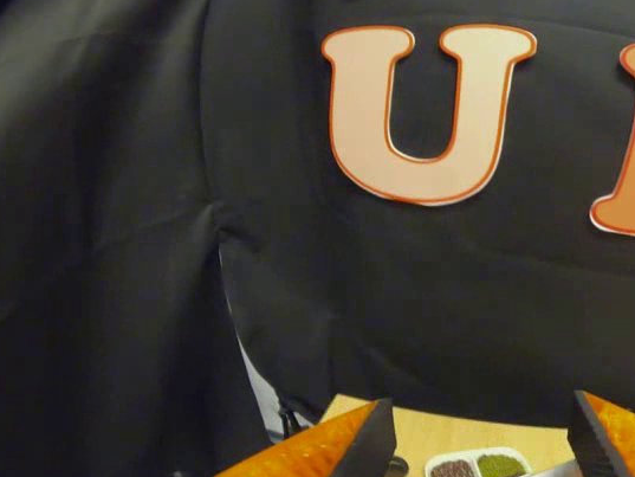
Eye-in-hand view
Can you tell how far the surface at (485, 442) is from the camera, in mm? 472 mm.
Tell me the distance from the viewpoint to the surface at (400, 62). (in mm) 507 mm.
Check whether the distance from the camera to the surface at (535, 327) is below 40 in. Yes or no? Yes.
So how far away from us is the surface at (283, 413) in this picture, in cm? 98.4 cm.
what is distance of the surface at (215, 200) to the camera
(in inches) 30.9 in.
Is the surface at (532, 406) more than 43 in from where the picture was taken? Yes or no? No.
